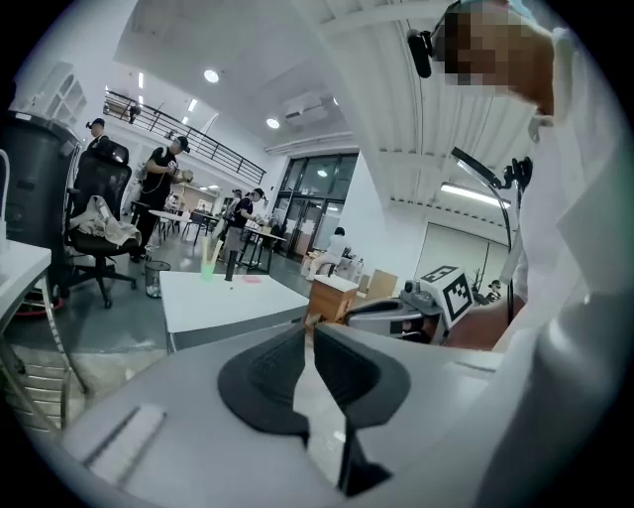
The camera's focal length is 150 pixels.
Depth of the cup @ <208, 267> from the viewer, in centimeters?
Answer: I'd estimate 65cm.
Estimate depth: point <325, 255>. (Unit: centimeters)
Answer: Its depth is about 334cm.
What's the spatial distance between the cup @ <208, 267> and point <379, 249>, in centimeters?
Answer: It comes to 386cm.
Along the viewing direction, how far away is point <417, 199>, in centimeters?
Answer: Close to 311cm.
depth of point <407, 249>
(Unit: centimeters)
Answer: About 342cm from the camera.
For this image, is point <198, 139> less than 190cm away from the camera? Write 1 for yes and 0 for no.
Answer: 0
